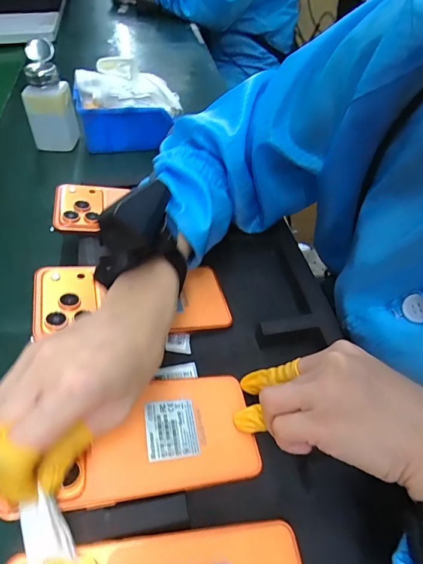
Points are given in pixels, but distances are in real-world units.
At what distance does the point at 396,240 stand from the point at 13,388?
25.7 centimetres

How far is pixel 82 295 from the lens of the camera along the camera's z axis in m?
0.309

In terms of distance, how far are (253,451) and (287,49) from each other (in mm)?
1153

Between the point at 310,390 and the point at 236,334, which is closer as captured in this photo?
the point at 310,390

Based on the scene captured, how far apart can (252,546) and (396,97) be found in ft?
0.962

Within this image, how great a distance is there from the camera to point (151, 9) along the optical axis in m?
0.921

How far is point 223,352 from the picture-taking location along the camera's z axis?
13.10 inches

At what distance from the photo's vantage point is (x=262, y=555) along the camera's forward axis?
223 mm

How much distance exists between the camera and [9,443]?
18.3 cm

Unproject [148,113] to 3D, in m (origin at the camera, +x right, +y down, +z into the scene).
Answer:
(-0.085, -0.228, 0.509)

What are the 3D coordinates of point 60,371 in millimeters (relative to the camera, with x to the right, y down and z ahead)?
(-80, 47, 198)

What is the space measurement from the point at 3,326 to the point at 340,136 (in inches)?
12.83

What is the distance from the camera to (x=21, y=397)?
0.193 m

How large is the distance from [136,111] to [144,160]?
0.071 metres

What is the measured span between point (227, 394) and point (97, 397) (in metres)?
0.116

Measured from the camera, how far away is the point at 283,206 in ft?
1.223

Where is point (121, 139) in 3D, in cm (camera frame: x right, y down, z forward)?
(-12.6, -20.0, 52.9)

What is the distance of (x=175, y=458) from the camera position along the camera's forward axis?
24.9 cm

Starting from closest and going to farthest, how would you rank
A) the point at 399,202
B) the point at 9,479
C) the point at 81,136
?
the point at 9,479 → the point at 399,202 → the point at 81,136

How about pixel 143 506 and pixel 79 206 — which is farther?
pixel 79 206

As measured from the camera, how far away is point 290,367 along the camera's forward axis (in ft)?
0.901

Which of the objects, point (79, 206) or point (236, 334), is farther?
point (79, 206)

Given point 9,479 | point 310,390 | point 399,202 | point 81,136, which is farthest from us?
point 81,136
